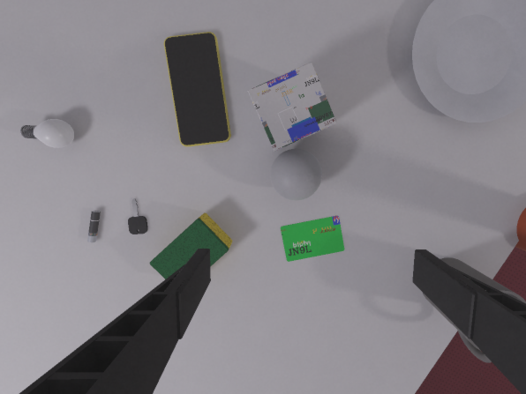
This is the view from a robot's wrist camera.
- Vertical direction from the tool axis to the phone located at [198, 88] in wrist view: Up.
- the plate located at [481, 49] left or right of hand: Right.
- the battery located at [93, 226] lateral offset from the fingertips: Left 0.271 m.
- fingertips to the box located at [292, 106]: 0.190 m.
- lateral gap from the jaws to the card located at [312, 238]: Right 0.033 m.
